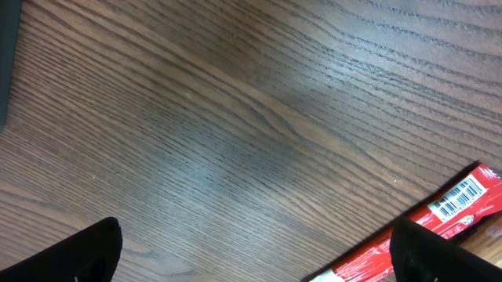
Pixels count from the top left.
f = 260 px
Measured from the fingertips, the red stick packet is 0.158 metres away.
